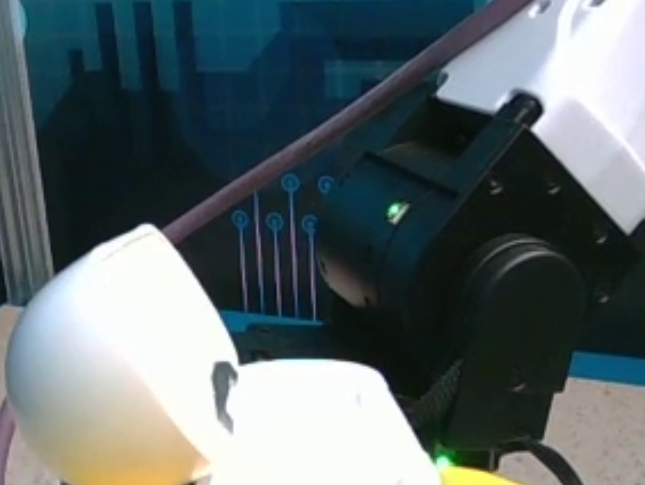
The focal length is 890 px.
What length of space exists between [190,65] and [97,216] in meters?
0.20

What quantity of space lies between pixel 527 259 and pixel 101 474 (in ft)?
0.52

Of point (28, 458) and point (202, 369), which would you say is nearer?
point (202, 369)

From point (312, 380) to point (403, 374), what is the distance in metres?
0.16

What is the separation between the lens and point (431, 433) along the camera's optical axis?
23.0 centimetres

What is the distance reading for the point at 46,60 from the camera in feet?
2.90

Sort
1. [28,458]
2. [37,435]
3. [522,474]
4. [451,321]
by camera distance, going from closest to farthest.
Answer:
1. [37,435]
2. [451,321]
3. [522,474]
4. [28,458]

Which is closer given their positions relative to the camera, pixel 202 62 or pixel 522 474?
pixel 522 474

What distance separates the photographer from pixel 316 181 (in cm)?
81.5

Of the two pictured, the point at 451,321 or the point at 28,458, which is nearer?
the point at 451,321

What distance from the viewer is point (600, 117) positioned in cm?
23.2

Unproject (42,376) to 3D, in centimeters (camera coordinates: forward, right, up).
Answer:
(7.0, -2.2, -1.1)

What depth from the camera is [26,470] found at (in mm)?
624

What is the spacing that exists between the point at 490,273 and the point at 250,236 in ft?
2.14

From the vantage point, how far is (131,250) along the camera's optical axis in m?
0.08

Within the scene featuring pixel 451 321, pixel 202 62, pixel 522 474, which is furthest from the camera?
pixel 202 62

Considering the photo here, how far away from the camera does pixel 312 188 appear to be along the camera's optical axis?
82.0 centimetres

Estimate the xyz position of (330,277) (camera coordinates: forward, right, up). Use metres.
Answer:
(0.275, 0.002, -0.011)

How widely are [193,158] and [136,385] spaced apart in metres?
0.80

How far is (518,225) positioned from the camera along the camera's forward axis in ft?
0.75

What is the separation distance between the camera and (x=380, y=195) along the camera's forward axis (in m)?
0.26

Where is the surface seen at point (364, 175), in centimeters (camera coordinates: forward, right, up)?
(27.1, 1.3, 2.1)
